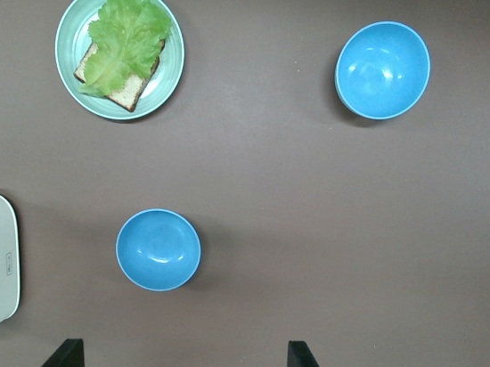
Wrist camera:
- Could you tell me whether the bowl seen at (383, 62) would fit into a gap 11 inches wide? Return a boolean.
- true
- Let me know the depth of the bowl seen at (383, 62).
- Close to 20.7 inches.
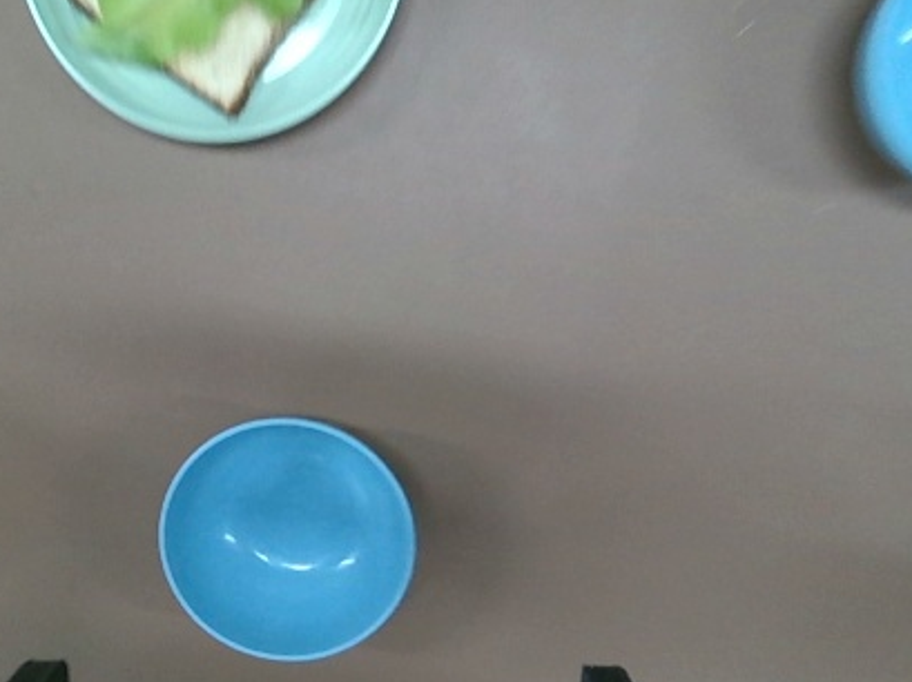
- Let me know the depth of the bowl seen at (284, 520).
- Close to 19.6 inches.
